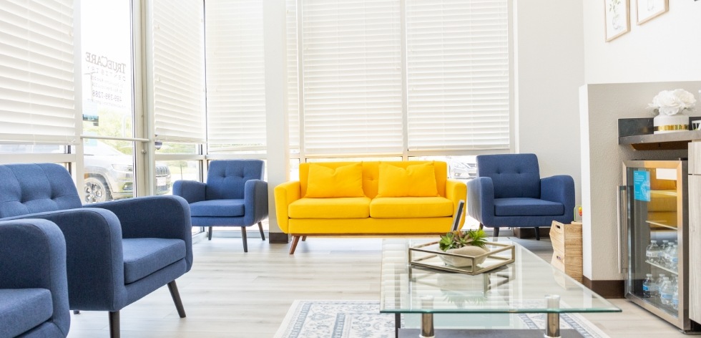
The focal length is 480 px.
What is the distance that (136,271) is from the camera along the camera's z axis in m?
2.19

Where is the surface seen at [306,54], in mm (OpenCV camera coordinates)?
(-511, -1325, 5578)

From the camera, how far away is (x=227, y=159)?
18.5 feet

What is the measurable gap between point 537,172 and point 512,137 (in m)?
0.62

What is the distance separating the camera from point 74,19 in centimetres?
347

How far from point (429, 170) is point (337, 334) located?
2.68m

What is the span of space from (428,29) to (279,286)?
3.43 m

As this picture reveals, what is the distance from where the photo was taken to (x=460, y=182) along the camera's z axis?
432cm

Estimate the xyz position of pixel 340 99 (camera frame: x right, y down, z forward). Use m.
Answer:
(-0.11, -0.80, 5.56)

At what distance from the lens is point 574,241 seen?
3.21 meters

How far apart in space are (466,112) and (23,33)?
4.13 m

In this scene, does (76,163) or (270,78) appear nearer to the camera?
(76,163)

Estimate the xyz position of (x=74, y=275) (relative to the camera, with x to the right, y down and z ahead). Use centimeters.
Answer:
(-119, 46, 208)

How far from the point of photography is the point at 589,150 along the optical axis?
9.73ft

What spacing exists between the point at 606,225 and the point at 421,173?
204 centimetres

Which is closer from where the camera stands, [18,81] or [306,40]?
[18,81]

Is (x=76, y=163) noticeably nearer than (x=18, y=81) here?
No

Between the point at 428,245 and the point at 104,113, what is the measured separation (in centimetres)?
301

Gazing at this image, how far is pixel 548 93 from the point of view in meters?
5.14

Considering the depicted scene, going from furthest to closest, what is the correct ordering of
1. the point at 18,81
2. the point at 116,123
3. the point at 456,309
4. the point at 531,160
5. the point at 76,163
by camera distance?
the point at 531,160, the point at 116,123, the point at 76,163, the point at 18,81, the point at 456,309

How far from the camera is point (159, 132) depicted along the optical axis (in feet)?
15.4

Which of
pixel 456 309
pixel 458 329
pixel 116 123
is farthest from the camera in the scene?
pixel 116 123

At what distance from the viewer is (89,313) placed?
2879 millimetres
